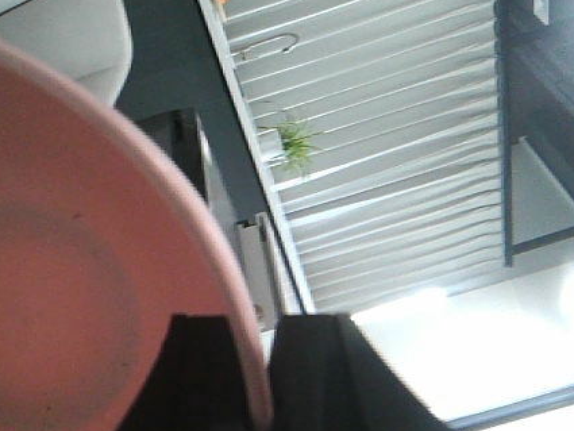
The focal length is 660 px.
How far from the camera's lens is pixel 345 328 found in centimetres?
11.0

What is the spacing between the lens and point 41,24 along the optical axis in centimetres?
101.8

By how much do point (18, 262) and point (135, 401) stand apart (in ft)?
0.273

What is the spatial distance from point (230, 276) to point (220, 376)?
0.019 meters

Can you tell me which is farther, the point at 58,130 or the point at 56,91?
the point at 58,130

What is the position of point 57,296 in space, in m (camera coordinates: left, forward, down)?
(0.057, 0.163, 0.020)

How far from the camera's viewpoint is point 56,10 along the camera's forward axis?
102.1 centimetres

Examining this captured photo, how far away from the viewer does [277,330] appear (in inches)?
4.37

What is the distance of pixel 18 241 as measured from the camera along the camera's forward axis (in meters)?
0.160

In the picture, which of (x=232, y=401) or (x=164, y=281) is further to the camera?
(x=164, y=281)

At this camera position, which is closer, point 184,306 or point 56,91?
point 56,91

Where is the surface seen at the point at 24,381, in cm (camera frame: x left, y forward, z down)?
(6.6, 16.8, 4.2)

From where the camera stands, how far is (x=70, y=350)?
0.543 ft

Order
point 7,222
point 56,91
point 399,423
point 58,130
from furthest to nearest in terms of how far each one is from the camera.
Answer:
1. point 7,222
2. point 58,130
3. point 56,91
4. point 399,423

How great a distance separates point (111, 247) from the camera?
0.517 feet

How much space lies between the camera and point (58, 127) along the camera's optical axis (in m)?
0.135

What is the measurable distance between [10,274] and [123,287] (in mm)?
29

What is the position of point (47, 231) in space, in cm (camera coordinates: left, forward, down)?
(5.8, 15.9, 0.4)

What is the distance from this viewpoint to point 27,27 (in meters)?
1.012

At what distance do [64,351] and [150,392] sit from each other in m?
0.080

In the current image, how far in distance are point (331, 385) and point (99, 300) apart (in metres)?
0.083

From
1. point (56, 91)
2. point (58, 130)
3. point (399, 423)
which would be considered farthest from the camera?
point (58, 130)

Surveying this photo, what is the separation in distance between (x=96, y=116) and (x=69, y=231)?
0.170 ft
